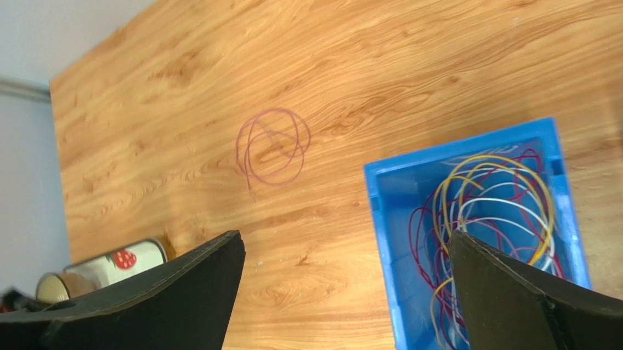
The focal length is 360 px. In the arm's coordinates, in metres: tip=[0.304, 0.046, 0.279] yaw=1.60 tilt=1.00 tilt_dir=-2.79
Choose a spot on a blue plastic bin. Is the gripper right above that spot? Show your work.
Blue plastic bin: at (530, 136)
Spot straight below the gripper: (456, 219)
Error right in the picture ≈ 0.072 m
Error up in the picture ≈ 0.064 m
Picture right, in the arm's axes = (cos(yaw), sin(yaw)) = (cos(1.60), sin(1.60)) = (-0.029, 1.000)
Picture up, in the arm's axes = (-sin(yaw), cos(yaw)) = (-1.000, -0.029)
Move = error right × picture right + error up × picture up = 0.072 × (-0.029, 1.000) + 0.064 × (-1.000, -0.029) = (-0.066, 0.070) m
Goal = tip + move = (0.304, 0.046) + (-0.066, 0.070) = (0.238, 0.116) m
Distance to move = √((-0.066)² + 0.070²) = 0.096 m
Lined up (within 0.02 m)? 0.096 ≥ 0.02, so no
